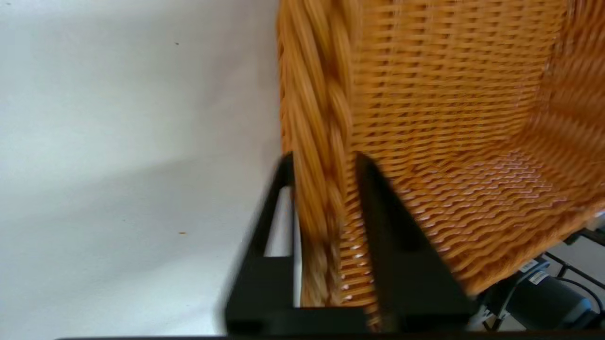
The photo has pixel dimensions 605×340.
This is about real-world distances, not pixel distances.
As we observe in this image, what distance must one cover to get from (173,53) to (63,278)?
0.114m

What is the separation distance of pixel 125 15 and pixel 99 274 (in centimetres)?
11.8

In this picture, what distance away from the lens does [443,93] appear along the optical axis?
0.615 feet

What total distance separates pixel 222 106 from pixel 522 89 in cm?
21.3

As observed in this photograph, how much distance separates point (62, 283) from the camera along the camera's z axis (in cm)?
14.0

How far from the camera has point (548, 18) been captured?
0.206m

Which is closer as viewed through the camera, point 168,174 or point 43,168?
point 43,168

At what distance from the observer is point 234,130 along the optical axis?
152mm

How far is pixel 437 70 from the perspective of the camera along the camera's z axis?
17.6 cm

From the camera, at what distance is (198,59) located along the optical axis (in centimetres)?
12.9

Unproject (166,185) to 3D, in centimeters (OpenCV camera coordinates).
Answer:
(-6.8, 0.5, 14.7)

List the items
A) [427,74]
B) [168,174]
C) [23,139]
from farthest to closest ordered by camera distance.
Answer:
1. [427,74]
2. [168,174]
3. [23,139]

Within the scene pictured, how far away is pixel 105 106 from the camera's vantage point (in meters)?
0.119

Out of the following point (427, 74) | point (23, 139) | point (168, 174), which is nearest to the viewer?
point (23, 139)

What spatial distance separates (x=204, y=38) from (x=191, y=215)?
0.088 metres

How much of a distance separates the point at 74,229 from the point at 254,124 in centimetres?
9.3

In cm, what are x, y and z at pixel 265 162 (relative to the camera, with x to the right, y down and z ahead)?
(-2.3, -0.6, 17.0)

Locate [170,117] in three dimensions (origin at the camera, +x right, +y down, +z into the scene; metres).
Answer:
(-0.060, -0.025, 0.134)

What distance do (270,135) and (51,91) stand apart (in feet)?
0.299

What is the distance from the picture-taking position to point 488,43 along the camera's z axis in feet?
0.619

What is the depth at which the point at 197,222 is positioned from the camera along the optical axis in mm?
165

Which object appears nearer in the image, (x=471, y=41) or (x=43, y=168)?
(x=43, y=168)

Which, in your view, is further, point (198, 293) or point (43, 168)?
point (198, 293)
